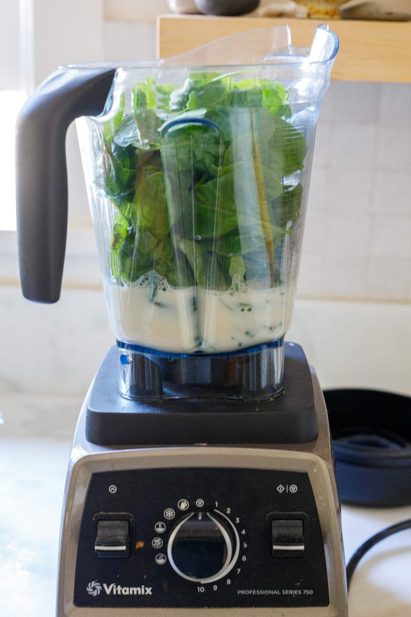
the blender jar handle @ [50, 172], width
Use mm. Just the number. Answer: 32
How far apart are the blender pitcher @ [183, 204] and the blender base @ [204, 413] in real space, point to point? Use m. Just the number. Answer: 0.146
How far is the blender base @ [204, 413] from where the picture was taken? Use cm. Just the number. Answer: 64.3
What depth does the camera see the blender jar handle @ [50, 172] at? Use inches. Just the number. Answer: 23.7
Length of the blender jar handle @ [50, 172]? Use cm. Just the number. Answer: 15.5
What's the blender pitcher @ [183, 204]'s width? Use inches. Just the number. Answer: 7.8
